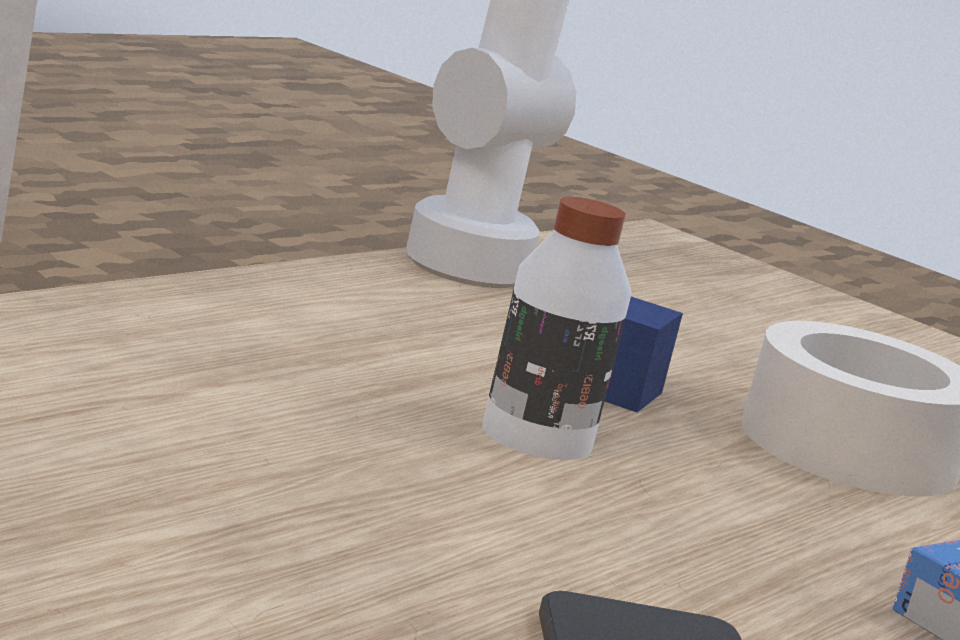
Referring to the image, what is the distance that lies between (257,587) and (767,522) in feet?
0.869

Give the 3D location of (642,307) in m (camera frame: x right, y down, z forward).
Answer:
(0.082, -0.006, 0.954)

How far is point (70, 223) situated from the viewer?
163.97 inches

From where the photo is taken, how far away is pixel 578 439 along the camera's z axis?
85.0 cm

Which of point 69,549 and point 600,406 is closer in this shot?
point 69,549

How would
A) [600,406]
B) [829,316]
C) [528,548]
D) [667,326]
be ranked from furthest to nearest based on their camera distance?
[829,316] → [667,326] → [600,406] → [528,548]

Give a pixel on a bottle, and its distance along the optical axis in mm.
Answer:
(561, 336), 830 mm

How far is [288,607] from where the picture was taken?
0.653 m

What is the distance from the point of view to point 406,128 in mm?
5932

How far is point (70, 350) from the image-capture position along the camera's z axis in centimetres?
84.6

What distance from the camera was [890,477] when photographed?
89.9cm

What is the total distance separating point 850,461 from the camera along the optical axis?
0.898 m

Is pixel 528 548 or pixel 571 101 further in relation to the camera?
pixel 571 101

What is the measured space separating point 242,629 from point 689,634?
164 millimetres

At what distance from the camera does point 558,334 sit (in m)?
0.830

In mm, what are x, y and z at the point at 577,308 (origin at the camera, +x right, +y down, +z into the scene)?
(43, -5, 826)

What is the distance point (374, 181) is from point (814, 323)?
4223mm

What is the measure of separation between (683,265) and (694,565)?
1.633 feet
